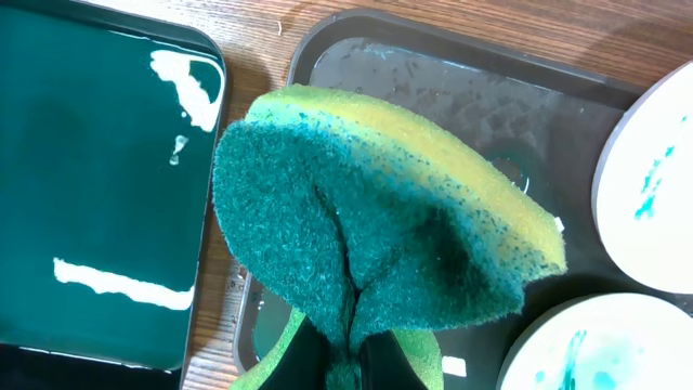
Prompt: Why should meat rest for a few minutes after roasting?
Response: Resting lets the juices settle back into the meat, so less runs out when it is cut.

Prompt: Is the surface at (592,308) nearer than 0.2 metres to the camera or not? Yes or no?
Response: No

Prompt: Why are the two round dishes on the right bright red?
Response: They aren't red; the two round dishes are white with some teal marks.

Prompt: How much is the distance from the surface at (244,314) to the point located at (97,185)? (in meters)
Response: I get 0.144 metres.

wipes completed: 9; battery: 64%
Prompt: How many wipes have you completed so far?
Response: 9 wipes

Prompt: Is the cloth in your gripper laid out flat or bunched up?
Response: It is bunched up where the gripper pinches it.

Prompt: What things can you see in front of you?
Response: I can see a fuzzy green and yellow cloth, a dark gray tray, a dark green tray-like surface, two white round dishes and a wooden table.

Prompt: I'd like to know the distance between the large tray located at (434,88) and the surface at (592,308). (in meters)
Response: My estimate is 0.214 metres.

